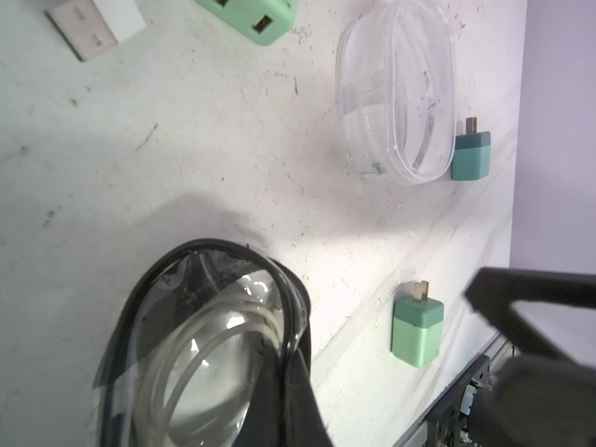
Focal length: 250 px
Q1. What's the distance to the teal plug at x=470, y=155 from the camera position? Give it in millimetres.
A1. 273

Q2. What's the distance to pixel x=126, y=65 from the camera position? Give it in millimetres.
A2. 86

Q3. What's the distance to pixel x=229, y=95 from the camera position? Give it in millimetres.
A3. 112

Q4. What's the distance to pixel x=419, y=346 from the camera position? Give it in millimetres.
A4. 206

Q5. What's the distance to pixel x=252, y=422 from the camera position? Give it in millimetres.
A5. 65

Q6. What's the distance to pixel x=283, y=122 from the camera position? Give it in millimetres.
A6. 133

